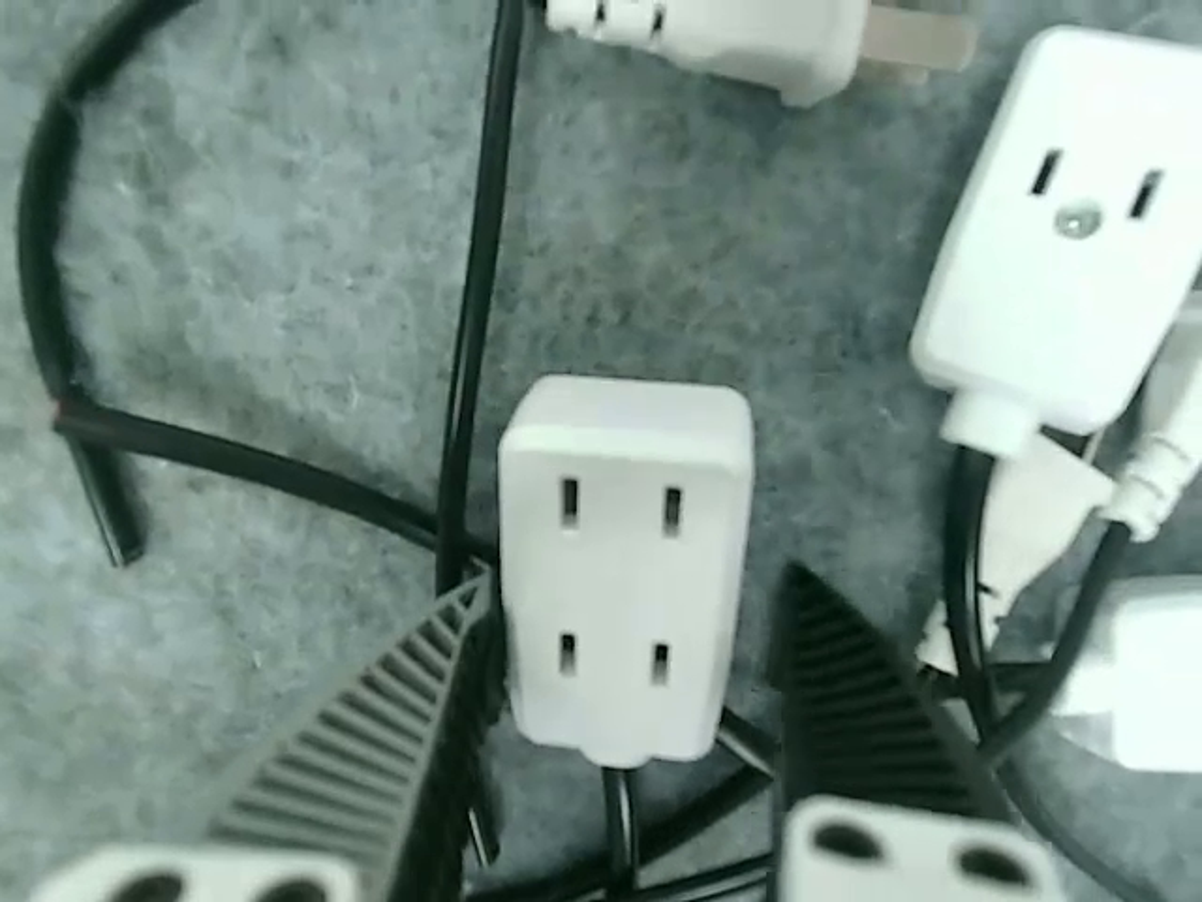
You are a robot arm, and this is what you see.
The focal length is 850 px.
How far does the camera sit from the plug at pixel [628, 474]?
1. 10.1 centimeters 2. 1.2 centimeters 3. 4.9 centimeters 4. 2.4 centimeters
1
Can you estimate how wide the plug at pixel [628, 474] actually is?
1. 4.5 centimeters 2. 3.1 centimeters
2
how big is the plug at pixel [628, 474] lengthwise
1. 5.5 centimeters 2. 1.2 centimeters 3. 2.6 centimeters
1
